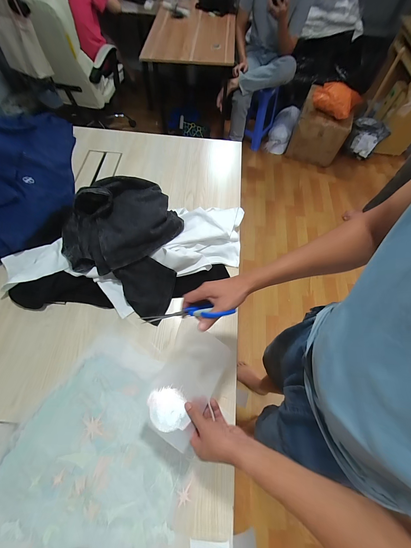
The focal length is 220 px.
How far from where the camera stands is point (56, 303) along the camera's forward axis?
67.7cm

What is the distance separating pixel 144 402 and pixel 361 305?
0.535 meters

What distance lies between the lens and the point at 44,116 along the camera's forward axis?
0.897 metres

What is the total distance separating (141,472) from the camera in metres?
0.505

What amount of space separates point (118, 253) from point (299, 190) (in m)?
1.750

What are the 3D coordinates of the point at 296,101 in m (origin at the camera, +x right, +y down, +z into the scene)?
(0.864, -1.645, 2.111)

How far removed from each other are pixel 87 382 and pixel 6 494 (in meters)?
0.251

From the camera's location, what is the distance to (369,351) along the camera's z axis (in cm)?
28.6

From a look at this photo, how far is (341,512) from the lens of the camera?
0.278 meters

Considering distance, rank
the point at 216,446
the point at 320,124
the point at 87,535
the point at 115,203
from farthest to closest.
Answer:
the point at 320,124
the point at 115,203
the point at 87,535
the point at 216,446

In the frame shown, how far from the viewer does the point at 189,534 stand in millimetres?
467

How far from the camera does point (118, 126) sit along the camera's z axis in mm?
2220

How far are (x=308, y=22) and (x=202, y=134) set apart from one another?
1074mm

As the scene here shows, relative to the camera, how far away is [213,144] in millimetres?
1029

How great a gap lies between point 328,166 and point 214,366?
2.179 meters

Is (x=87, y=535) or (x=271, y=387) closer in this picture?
(x=87, y=535)

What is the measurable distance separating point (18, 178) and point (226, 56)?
1.880 meters

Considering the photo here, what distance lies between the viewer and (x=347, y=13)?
174.8cm

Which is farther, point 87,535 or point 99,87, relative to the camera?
point 99,87

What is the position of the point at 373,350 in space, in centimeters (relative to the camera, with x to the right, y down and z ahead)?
(21.3, 9.7, 28.0)

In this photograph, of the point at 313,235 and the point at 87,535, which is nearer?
the point at 87,535

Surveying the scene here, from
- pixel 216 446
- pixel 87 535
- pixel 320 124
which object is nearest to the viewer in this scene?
pixel 216 446

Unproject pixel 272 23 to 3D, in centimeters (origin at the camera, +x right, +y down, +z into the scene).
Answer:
(49.6, -185.1, 163.8)
